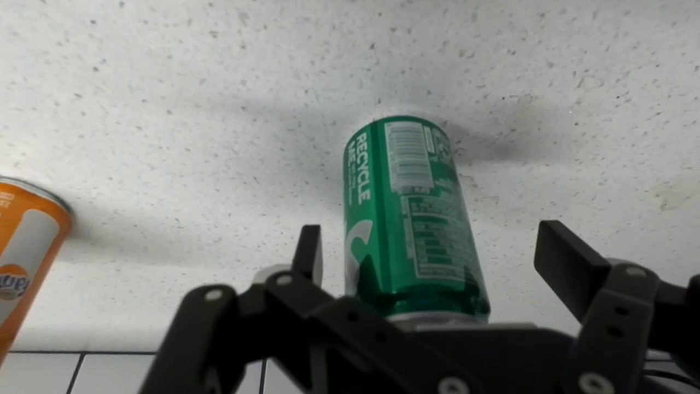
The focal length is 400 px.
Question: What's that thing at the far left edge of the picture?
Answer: An orange drink can

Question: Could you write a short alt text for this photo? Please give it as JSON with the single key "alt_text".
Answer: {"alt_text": "Two drink cans on a speckled pale surface, seen from above a black robot gripper"}

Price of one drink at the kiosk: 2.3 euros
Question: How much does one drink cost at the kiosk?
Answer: One drink costs 2.3 euros at the kiosk.

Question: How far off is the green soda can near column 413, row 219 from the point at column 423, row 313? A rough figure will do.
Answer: 4cm

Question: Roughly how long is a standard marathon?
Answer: A standard marathon is about 42.2 kilometres long.

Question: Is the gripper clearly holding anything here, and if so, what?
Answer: Nothing clearly held

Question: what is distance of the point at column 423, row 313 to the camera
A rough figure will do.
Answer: 13cm

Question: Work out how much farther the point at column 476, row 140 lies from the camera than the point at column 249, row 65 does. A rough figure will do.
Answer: 4cm

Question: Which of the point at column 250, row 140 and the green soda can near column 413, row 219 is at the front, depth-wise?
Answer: The green soda can near column 413, row 219

